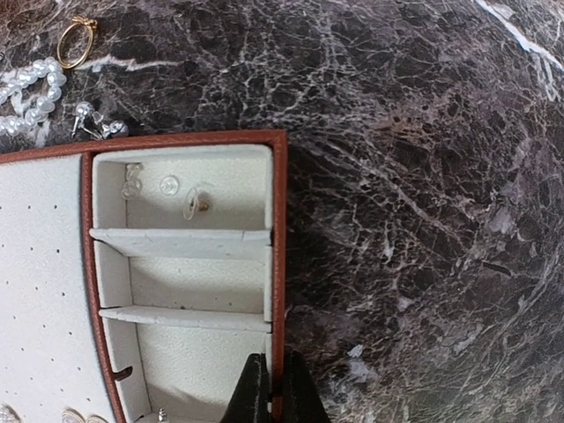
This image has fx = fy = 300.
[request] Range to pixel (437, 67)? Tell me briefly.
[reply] 9.3 centimetres, roughly.
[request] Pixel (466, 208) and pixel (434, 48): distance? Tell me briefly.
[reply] Best guess: 6.2 centimetres.
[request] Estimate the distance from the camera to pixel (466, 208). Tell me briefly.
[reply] Looks like 9.5 centimetres.
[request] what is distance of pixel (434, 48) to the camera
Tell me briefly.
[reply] 9.2 centimetres from the camera.
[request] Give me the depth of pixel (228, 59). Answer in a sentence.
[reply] That's 9.6 centimetres.
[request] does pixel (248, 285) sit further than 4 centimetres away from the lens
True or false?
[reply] true
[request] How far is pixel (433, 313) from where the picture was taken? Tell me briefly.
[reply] 9.9 centimetres, roughly.
